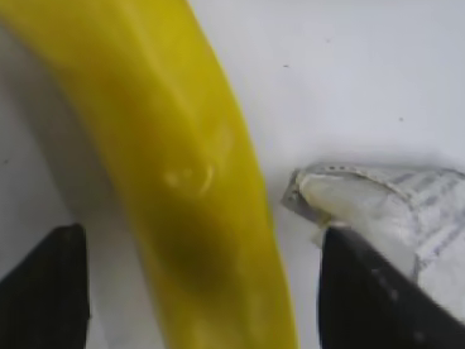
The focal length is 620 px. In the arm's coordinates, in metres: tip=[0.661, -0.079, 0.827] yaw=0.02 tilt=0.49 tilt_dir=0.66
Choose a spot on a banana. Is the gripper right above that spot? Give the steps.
Banana: pixel (164, 153)
Going straight down, the gripper lands at: (170, 259)
Gap right in the image ≈ -0.002 m
Gap up in the image ≈ 0.024 m
Image right, in the arm's axes = (cos(yaw), sin(yaw)) = (cos(0.02), sin(0.02)) = (1.000, 0.020)
Image up, in the arm's axes = (-sin(yaw), cos(yaw)) = (-0.020, 1.000)
Move = gap right × image right + gap up × image up = -0.002 × (1.000, 0.020) + 0.024 × (-0.020, 1.000) = (-0.002, 0.024) m
Goal = tip + move = (0.661, -0.079) + (-0.002, 0.024) = (0.659, -0.055) m
Length of the move = √((-0.002)² + 0.024²) = 0.024 m
Lined up (within 0.02 m)? 0.024 ≥ 0.02, so no
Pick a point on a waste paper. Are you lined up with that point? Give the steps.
Waste paper: pixel (406, 205)
Going straight down, the gripper lands at: (170, 259)
Gap right in the image ≈ 0.058 m
Gap up in the image ≈ 0.010 m
Image right, in the arm's axes = (cos(yaw), sin(yaw)) = (cos(0.02), sin(0.02)) = (1.000, 0.020)
Image up, in the arm's axes = (-sin(yaw), cos(yaw)) = (-0.020, 1.000)
Move = gap right × image right + gap up × image up = 0.058 × (1.000, 0.020) + 0.010 × (-0.020, 1.000) = (0.058, 0.011) m
Goal = tip + move = (0.661, -0.079) + (0.058, 0.011) = (0.719, -0.068) m
Length of the move = √(0.058² + 0.011²) = 0.059 m
Lined up (within 0.02 m)? 0.059 ≥ 0.02, so no
